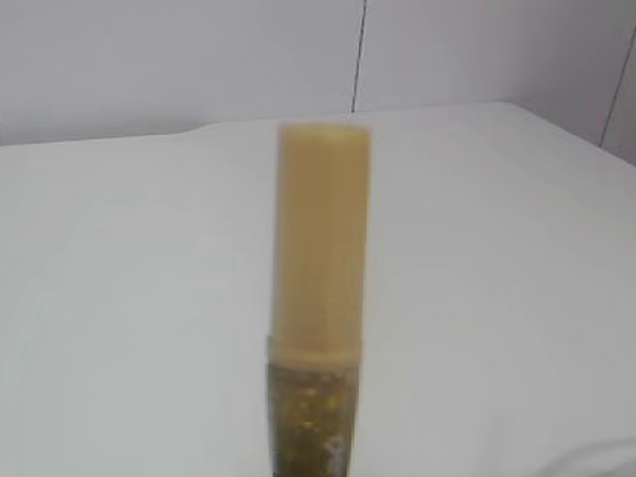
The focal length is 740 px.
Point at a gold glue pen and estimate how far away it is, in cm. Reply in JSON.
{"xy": [321, 182], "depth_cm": 9.7}
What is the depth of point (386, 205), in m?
0.671
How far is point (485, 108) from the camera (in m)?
0.920
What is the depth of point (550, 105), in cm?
97.4
